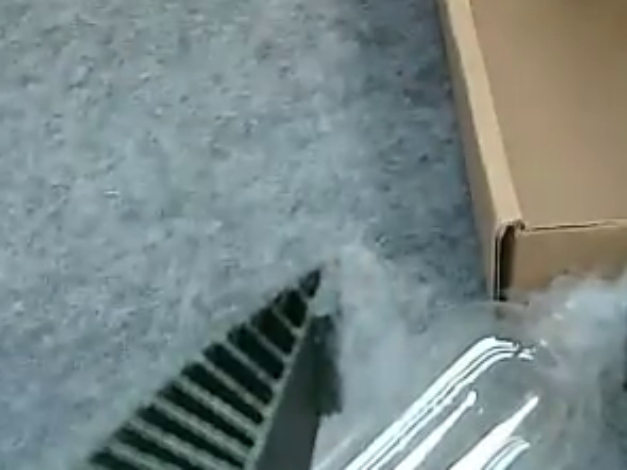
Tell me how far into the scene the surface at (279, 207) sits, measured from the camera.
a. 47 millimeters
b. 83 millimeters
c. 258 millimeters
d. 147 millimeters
c. 258 millimeters
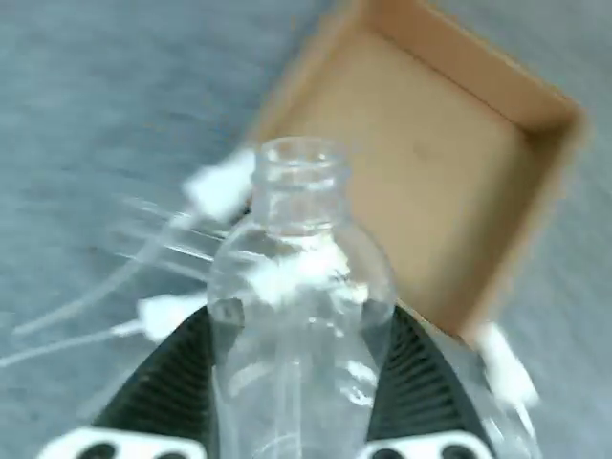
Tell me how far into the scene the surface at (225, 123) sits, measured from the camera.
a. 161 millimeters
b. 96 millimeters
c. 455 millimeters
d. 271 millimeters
d. 271 millimeters
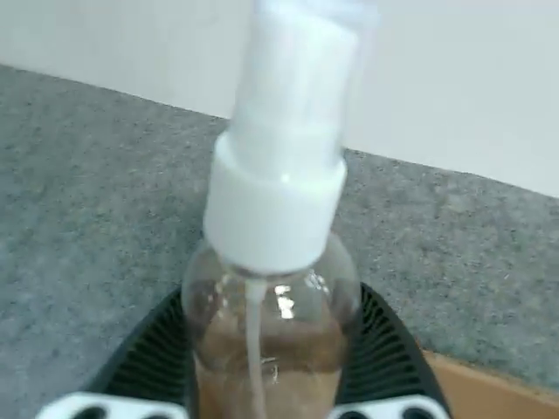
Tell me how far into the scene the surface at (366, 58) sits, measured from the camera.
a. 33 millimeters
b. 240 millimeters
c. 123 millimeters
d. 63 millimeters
b. 240 millimeters
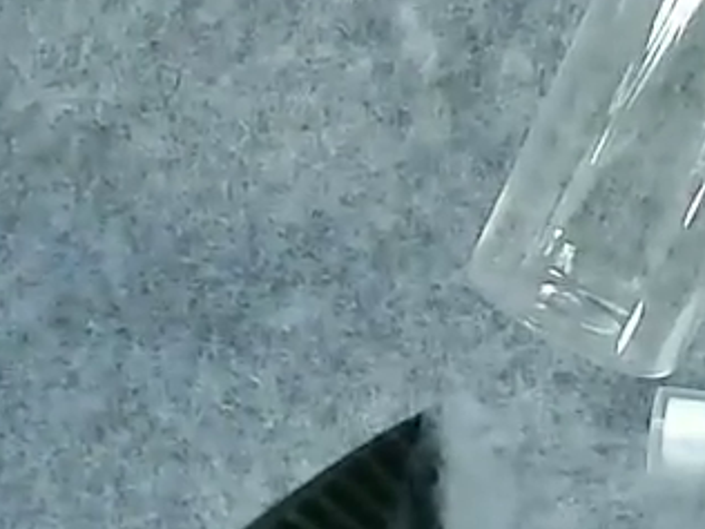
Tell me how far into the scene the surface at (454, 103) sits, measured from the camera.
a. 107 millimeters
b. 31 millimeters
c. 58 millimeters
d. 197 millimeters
d. 197 millimeters
